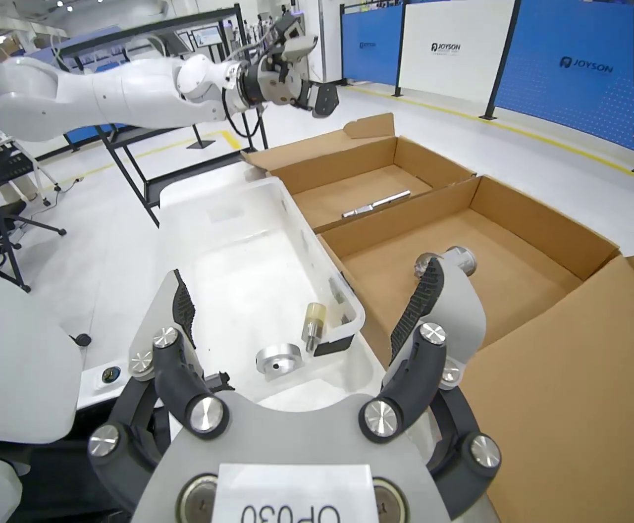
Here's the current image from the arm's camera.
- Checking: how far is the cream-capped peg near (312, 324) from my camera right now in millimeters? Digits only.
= 290
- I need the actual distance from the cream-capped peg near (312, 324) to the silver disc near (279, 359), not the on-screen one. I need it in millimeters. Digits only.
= 55
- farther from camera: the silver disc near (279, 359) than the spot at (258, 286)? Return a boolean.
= False
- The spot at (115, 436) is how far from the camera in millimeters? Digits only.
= 63
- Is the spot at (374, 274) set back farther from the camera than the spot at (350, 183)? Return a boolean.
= False
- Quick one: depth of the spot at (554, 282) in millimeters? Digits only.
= 305
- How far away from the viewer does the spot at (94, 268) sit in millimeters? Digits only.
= 1540
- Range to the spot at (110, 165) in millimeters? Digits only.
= 2786
